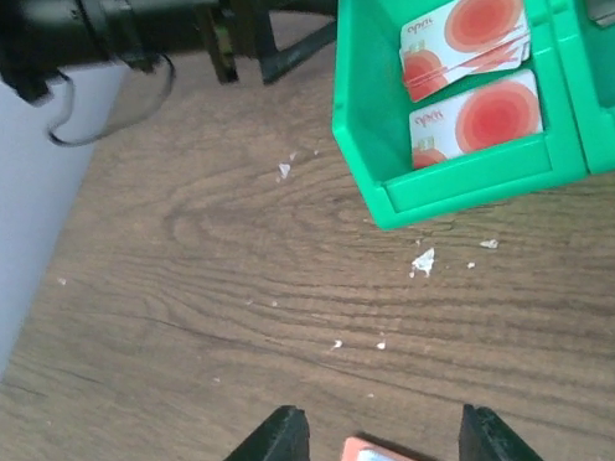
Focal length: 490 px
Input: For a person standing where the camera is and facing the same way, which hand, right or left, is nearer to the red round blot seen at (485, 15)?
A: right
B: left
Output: A
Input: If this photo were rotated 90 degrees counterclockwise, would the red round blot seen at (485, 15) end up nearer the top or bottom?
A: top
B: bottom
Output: A
